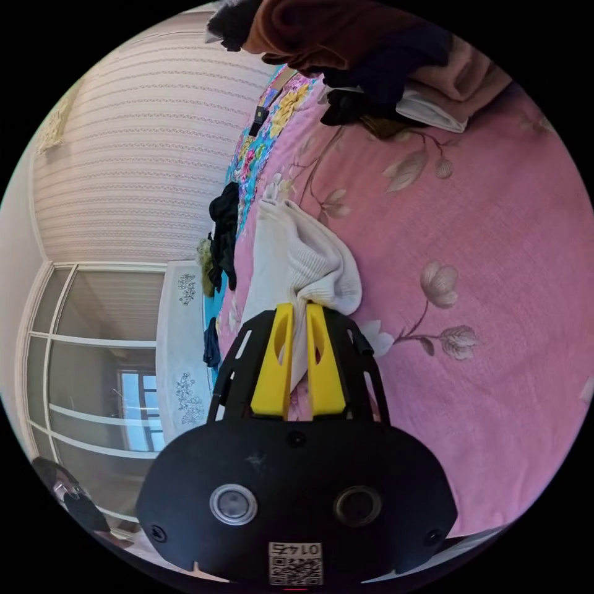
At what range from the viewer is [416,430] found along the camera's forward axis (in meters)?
0.087

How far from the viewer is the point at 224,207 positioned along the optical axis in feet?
1.820

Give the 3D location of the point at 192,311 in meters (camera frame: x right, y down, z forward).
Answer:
(-0.853, 0.065, 1.267)

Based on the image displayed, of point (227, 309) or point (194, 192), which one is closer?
point (227, 309)

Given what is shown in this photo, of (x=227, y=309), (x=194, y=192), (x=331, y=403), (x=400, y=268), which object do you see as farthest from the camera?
(x=194, y=192)

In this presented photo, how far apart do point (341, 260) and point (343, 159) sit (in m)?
0.125

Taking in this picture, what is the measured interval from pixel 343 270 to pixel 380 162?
110 millimetres

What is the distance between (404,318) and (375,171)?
131 millimetres

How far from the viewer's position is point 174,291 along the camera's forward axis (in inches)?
51.37

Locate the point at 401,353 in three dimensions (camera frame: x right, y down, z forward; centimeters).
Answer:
(7.4, 3.5, 10.7)

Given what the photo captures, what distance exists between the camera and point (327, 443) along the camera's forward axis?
4.3 cm

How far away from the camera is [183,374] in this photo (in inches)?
39.35

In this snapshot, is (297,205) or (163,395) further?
(163,395)

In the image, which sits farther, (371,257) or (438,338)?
(371,257)

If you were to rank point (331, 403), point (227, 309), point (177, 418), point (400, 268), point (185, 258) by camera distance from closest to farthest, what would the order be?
1. point (331, 403)
2. point (400, 268)
3. point (227, 309)
4. point (177, 418)
5. point (185, 258)

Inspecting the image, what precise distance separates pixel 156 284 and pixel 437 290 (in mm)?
2131

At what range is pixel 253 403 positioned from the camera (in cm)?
6.0

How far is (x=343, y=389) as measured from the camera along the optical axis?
65 millimetres

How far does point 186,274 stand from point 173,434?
4.373 ft

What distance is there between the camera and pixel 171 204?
1.045 meters

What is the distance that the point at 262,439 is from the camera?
0.143 ft

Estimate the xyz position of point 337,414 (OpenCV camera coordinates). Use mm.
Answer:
(16, 43, 58)

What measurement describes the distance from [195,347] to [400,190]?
138.1 cm
